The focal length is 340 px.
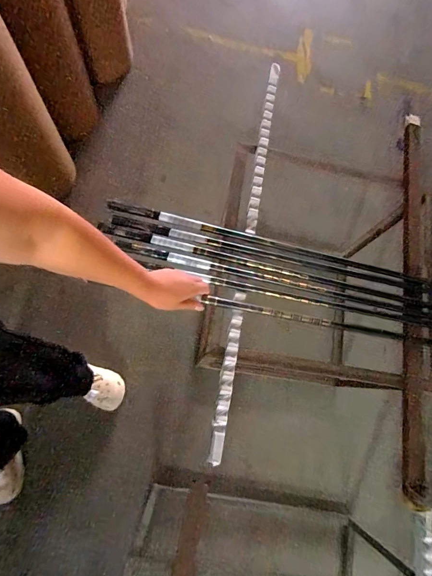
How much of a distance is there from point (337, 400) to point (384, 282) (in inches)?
30.27

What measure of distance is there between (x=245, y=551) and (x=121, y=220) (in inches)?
39.64

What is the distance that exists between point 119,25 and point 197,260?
1.106m

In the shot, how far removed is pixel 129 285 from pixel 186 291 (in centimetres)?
10.5

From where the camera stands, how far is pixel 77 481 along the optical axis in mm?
1048

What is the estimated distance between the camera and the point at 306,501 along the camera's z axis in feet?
3.704

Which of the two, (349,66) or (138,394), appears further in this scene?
(349,66)

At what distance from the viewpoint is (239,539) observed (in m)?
1.023

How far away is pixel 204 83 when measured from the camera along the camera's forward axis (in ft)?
5.492

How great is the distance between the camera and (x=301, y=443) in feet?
4.262

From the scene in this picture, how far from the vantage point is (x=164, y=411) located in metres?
1.185

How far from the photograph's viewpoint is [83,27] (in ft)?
4.023

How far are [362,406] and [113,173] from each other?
140.2 cm

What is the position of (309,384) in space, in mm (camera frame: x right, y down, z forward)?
(394, 405, 1387)

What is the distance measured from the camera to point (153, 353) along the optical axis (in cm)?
123.6

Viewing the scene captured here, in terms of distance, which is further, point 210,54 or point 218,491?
point 210,54

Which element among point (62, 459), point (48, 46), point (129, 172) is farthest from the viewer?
point (129, 172)

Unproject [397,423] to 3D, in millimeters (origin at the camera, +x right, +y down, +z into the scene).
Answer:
(669, 498, 1190)

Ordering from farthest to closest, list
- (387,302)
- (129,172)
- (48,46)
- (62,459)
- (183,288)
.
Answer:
(129,172), (48,46), (62,459), (387,302), (183,288)

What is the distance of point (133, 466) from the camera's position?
108.2 cm

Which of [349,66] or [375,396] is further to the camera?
[349,66]

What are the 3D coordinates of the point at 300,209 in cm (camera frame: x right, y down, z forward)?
(35.3, -32.7, 137.8)

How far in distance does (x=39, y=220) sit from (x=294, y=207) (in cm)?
118.3
